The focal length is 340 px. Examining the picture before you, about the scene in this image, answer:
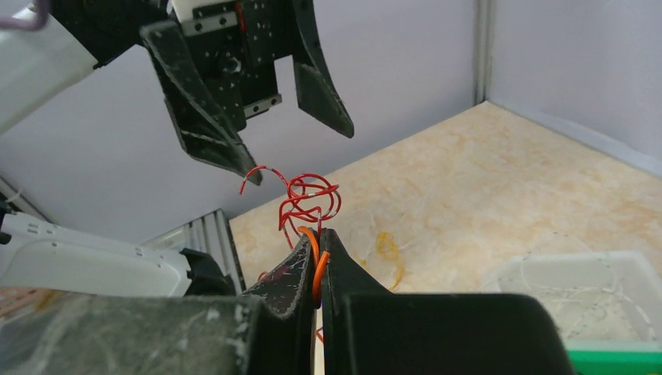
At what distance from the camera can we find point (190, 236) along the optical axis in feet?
2.421

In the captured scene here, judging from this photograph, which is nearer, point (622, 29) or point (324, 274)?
point (324, 274)

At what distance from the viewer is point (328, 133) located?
790mm

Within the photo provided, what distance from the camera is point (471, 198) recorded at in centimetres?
62.9

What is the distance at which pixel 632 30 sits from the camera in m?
0.540

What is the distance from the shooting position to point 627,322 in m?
0.408

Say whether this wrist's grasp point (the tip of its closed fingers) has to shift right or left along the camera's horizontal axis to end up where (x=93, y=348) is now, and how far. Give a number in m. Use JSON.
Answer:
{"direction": "left", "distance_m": 0.018}

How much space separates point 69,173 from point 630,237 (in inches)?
37.22

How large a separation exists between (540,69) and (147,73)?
2.572 ft

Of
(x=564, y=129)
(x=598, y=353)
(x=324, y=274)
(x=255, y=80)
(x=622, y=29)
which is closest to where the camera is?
(x=324, y=274)

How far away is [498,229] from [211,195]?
587mm

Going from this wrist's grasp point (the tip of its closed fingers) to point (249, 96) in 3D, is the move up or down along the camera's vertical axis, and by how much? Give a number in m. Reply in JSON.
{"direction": "up", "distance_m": 0.105}

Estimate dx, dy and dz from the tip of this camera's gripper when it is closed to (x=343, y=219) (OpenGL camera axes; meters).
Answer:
(0.027, -0.039, -0.517)

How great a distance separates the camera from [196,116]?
258 millimetres

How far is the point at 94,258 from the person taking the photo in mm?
358

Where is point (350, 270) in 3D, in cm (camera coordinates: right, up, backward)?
(0.5, -2.3, -9.5)

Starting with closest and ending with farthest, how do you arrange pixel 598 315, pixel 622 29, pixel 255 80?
pixel 255 80, pixel 598 315, pixel 622 29

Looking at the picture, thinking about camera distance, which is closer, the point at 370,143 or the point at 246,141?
the point at 246,141

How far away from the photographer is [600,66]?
605 mm

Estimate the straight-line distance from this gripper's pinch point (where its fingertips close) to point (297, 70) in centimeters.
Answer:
19.7

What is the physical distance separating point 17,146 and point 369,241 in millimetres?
626

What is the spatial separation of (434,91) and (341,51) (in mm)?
281

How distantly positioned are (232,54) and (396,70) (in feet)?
1.872

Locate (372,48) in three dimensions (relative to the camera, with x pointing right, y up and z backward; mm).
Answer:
(89, 302, -722)

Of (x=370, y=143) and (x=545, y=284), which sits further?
(x=370, y=143)

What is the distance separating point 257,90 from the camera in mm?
308

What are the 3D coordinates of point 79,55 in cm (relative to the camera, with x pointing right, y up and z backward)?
(-20.2, 10.8, -26.7)
